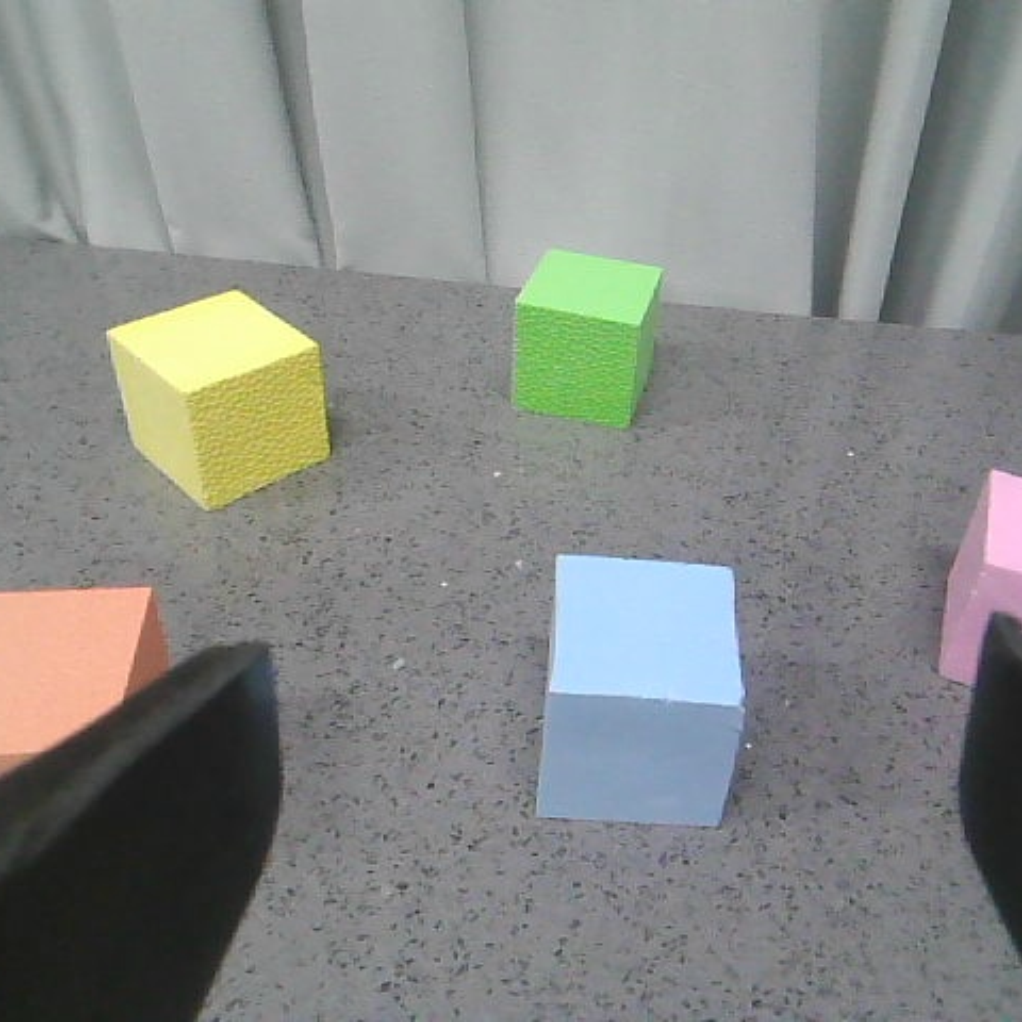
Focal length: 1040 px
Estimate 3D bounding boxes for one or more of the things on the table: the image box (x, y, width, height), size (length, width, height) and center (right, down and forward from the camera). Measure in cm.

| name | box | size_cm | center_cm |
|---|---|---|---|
| light blue cube | [537, 556, 206, 270] | [5.8, 5.7, 6.2] | [4.2, 6.0, 34.3] |

